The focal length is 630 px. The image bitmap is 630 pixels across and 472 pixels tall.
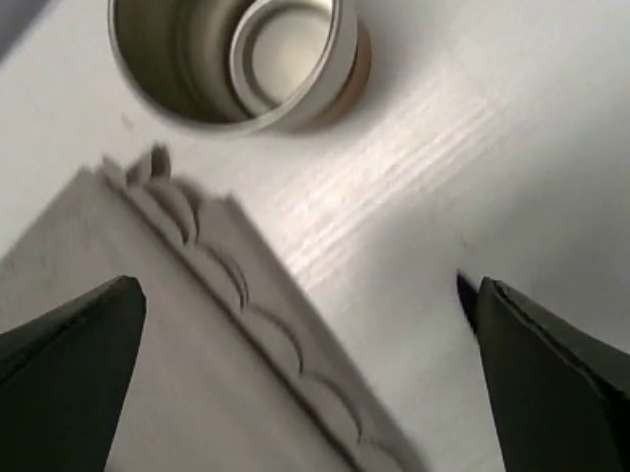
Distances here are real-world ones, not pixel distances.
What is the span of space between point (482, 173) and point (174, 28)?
0.438ft

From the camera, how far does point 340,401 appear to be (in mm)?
270

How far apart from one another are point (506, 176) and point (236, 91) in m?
0.121

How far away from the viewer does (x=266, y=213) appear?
28.2 centimetres

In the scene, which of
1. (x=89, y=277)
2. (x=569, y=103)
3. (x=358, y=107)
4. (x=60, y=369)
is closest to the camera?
(x=60, y=369)

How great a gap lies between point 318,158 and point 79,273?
124mm

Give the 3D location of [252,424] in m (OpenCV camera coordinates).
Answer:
(-0.028, 0.084, 0.282)

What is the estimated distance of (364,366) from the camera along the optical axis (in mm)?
276

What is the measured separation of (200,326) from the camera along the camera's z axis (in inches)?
11.09

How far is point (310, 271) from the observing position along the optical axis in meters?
0.279

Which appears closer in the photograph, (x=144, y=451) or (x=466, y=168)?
(x=466, y=168)

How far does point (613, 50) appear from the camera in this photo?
24.0 cm

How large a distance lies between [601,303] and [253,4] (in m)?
0.192

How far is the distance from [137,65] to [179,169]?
0.082 meters

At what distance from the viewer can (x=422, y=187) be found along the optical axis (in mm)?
263

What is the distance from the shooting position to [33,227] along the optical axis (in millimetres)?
306

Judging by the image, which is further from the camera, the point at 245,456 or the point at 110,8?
the point at 245,456

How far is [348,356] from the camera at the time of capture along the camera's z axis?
277mm

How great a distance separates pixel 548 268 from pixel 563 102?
0.067m

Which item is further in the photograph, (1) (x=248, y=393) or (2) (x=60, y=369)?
(1) (x=248, y=393)

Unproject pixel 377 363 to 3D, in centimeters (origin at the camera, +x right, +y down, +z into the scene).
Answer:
(2.7, 5.5, 27.5)

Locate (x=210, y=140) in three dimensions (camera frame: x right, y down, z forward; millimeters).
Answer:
(-47, -43, 286)

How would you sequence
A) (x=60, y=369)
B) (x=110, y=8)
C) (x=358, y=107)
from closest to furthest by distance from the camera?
(x=60, y=369), (x=110, y=8), (x=358, y=107)
